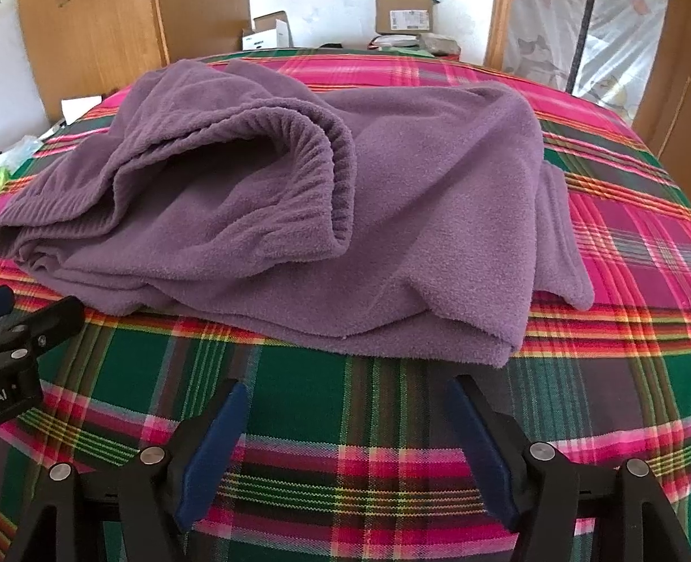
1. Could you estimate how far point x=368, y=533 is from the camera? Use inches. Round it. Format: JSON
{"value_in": 4}
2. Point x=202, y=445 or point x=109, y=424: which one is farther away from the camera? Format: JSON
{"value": "point x=109, y=424"}
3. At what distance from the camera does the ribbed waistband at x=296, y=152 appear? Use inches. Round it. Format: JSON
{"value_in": 5}
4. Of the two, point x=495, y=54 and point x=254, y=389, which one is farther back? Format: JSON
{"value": "point x=495, y=54"}
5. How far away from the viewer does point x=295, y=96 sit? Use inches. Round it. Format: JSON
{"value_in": 8}
